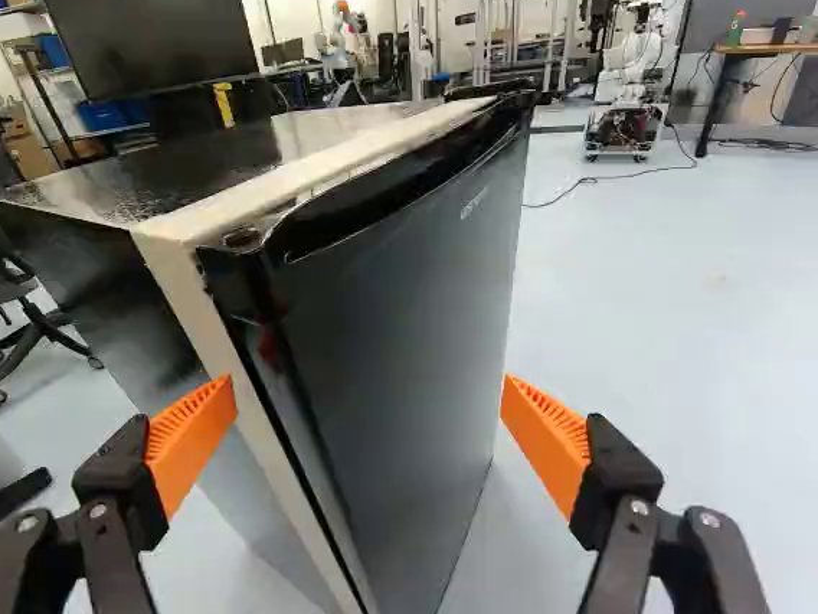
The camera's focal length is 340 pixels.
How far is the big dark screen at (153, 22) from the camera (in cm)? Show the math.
Physical size ≈ 128.5 cm
Edge pixels: (62, 40), (241, 6)
Size in pixels = √((241 − 62)² + (40 − 6)²) = 182 px
Distance from the camera = focal length × physical size ÷ size in pixels = 340 × 128.5 ÷ 182 = 240.1 cm
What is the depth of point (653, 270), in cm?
148.2
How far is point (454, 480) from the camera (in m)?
0.506
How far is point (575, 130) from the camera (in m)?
3.820
